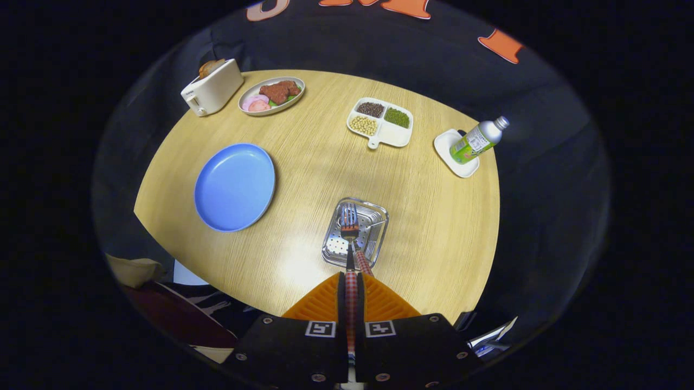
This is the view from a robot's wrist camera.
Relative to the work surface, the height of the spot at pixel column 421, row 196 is 0.000 m.
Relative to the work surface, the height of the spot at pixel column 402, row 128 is 0.019 m.
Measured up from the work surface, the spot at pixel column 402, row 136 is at 0.017 m.
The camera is 0.315 m above the work surface.
